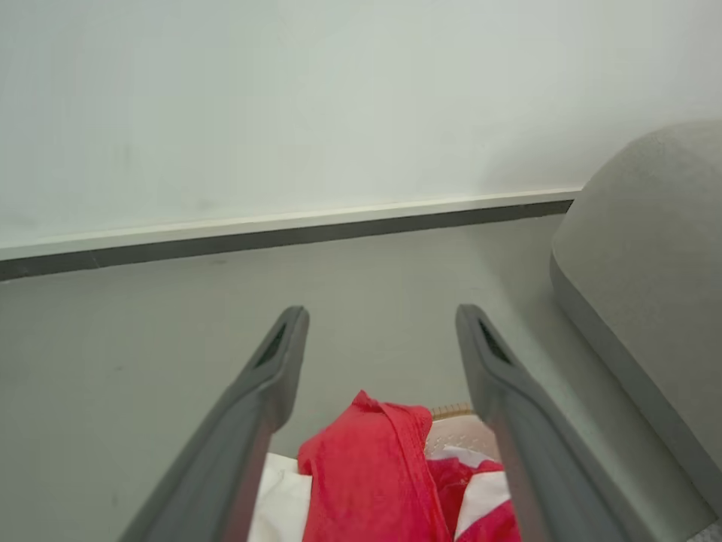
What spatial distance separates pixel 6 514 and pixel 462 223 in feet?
2.708

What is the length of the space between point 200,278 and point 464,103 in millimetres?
526

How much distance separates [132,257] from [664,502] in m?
0.854

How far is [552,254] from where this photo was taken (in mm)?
590

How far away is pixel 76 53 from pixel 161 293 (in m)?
0.339

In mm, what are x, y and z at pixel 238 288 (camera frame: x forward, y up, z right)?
(623, -30, -206)

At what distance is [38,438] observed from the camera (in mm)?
433

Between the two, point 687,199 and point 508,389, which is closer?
point 508,389

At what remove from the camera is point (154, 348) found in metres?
0.533

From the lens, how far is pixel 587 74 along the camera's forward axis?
2.014ft

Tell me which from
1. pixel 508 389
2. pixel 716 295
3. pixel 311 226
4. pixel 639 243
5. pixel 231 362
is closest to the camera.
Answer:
pixel 508 389

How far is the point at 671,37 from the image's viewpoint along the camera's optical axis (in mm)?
602

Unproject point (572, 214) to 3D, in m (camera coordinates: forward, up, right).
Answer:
(0.544, 0.086, 0.322)

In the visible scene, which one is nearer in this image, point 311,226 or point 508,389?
point 508,389

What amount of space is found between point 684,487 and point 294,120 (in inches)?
28.72

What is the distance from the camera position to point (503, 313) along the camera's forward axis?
632 mm

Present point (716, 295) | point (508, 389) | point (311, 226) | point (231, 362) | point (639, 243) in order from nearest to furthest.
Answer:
1. point (508, 389)
2. point (716, 295)
3. point (639, 243)
4. point (231, 362)
5. point (311, 226)

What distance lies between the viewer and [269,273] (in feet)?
2.144

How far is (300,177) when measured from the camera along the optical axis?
612 millimetres

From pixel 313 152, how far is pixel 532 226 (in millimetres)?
521

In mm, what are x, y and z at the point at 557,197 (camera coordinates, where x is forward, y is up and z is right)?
(811, 166, 444)

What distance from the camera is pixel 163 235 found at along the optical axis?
1.987ft

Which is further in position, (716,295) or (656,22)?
(656,22)
